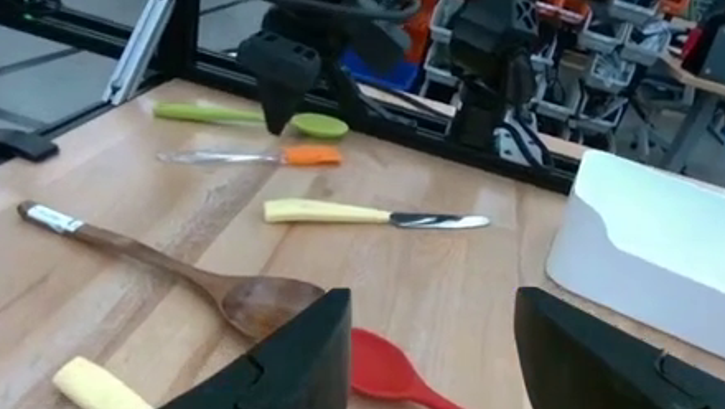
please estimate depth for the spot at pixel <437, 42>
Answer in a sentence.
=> Its depth is about 2.26 metres.
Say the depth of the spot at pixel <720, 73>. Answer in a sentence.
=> It's 1.87 metres away.
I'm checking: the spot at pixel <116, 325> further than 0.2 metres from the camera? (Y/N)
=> Y
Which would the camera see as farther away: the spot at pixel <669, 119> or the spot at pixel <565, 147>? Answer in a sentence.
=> The farther one is the spot at pixel <669, 119>.
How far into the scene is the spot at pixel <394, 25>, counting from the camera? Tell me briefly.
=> Approximately 0.43 metres.
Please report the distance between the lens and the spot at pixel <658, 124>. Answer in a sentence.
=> The depth is 3.16 metres.
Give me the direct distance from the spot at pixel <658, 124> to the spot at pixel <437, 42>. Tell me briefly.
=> Around 1.74 metres.
